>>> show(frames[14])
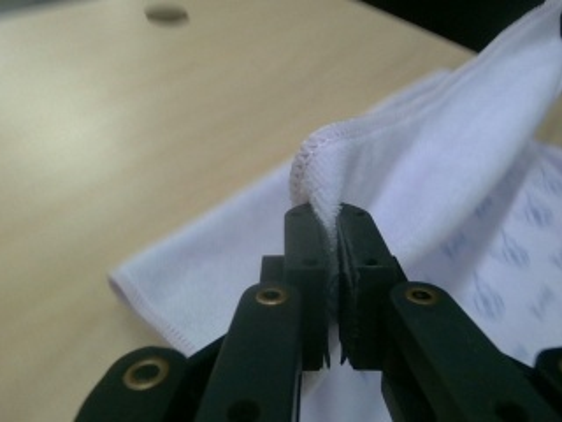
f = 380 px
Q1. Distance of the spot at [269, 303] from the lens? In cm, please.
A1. 7.0

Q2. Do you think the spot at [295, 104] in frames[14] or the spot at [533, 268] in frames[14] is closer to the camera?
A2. spot at [533, 268] in frames[14]

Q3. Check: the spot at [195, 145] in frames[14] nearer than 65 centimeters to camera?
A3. yep

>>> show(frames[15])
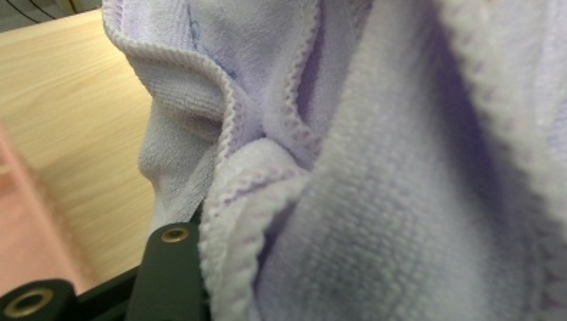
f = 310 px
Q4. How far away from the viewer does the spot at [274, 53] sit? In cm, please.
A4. 10.0

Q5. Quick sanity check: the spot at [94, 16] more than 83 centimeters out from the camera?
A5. nope

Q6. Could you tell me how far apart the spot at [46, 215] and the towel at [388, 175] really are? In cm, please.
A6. 27.8

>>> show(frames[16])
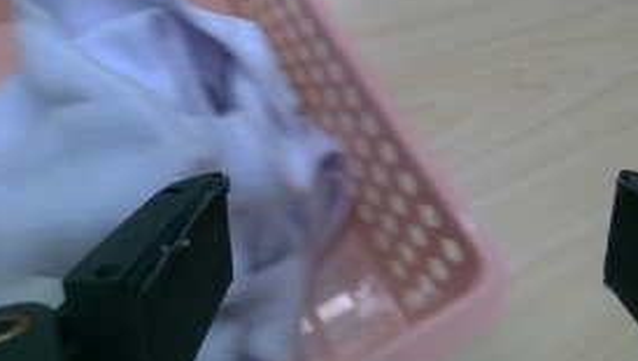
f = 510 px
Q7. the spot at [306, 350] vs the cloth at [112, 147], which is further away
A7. spot at [306, 350]

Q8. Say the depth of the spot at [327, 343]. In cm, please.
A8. 22.0

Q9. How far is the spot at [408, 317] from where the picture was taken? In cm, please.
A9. 22.6

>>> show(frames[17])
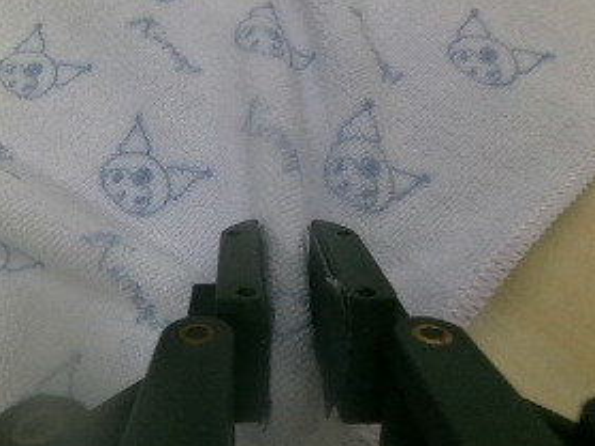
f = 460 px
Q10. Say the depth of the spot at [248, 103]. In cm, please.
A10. 12.5

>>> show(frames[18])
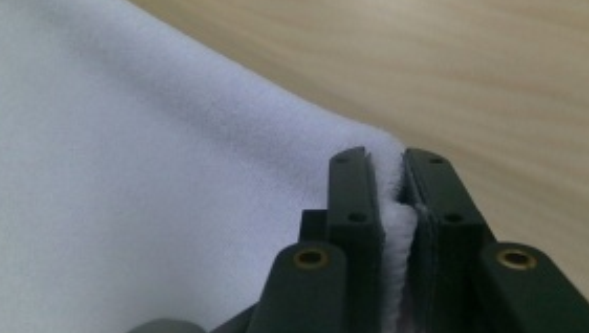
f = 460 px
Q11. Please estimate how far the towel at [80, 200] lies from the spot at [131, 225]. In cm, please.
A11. 2.8

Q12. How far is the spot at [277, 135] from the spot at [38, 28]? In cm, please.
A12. 15.8

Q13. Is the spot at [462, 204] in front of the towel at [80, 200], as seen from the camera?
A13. yep

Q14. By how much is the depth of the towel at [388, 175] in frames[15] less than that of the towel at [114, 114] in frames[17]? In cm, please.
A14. 6.9

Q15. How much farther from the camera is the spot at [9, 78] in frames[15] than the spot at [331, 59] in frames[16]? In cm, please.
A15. 9.1

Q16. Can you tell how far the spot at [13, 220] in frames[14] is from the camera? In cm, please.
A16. 23.9

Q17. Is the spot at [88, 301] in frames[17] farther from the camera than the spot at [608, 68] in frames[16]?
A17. nope

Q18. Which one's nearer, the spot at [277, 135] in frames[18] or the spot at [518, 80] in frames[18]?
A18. spot at [277, 135] in frames[18]

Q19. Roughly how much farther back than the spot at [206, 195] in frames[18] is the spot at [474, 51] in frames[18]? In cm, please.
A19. 3.2

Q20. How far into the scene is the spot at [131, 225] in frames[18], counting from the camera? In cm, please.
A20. 18.0

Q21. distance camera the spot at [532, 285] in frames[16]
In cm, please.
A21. 24.1

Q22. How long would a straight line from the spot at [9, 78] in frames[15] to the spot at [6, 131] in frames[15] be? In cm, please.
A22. 6.7

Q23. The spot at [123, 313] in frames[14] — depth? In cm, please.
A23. 20.9

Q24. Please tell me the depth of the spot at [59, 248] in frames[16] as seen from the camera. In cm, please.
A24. 17.1

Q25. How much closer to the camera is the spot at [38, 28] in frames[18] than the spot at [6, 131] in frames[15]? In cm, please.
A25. 4.3

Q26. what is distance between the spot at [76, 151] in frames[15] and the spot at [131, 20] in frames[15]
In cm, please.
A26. 22.3

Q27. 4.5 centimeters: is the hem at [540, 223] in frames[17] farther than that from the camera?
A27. yep

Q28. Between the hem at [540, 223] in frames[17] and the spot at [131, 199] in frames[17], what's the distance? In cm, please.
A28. 9.5

